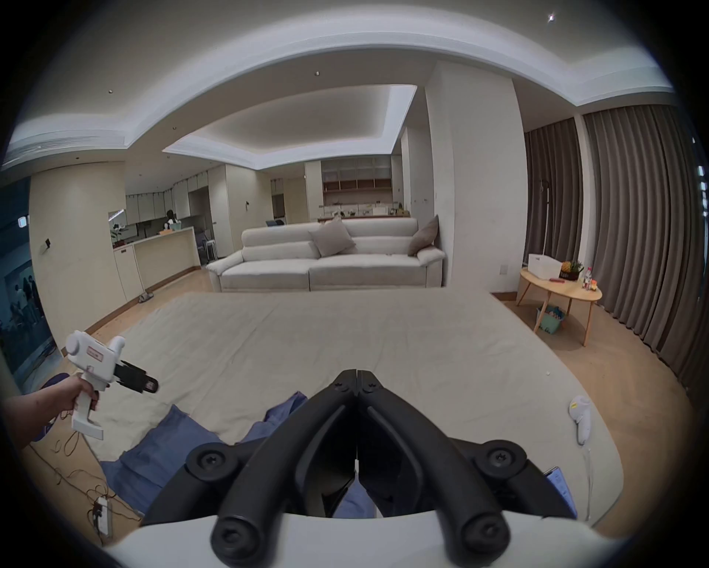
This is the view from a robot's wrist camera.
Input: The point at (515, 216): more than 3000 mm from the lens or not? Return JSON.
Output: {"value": false}
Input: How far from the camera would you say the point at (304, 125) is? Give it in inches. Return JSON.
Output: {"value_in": 128.5}
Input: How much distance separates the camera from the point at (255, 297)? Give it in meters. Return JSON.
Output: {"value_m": 1.102}
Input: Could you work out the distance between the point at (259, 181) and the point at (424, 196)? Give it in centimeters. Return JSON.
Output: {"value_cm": 501.7}
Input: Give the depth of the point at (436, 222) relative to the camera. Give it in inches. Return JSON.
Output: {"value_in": 79.4}
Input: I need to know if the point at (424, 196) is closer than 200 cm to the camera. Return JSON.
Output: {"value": false}
